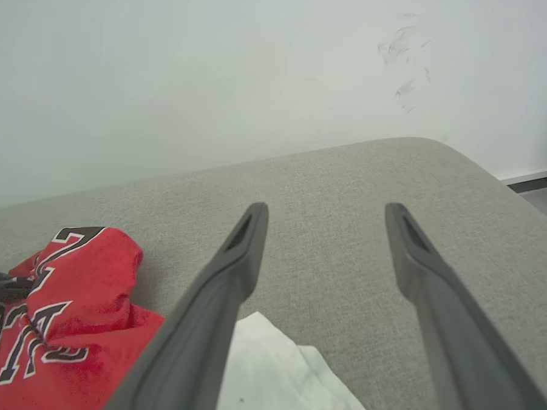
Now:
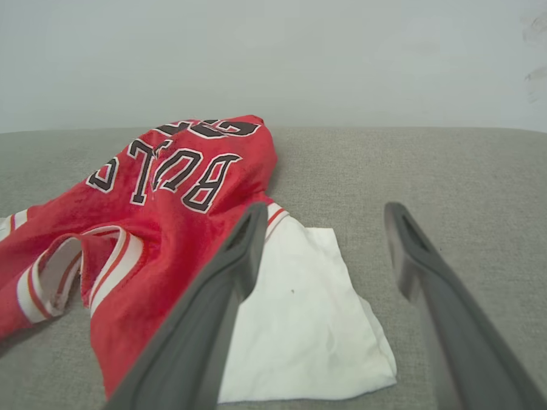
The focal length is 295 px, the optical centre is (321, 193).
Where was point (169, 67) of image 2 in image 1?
[61, 133]
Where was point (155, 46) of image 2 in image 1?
[42, 115]
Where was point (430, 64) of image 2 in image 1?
[315, 95]
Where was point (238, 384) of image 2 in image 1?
out of view
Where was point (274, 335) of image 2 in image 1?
hidden
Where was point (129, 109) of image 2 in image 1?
[23, 183]
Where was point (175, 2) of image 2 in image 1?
[57, 70]
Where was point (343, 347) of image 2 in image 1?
[243, 355]
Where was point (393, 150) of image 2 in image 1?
[286, 175]
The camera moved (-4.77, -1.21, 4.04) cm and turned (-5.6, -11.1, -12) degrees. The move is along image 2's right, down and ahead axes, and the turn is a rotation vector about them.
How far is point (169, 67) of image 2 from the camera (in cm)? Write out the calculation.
Same point in image 1: (61, 133)
Lens distortion: too large to triangulate
Estimated depth ≈ 58.2 cm
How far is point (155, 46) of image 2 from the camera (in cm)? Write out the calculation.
Same point in image 1: (42, 115)
Lens distortion: too large to triangulate
Estimated depth ≈ 56.0 cm
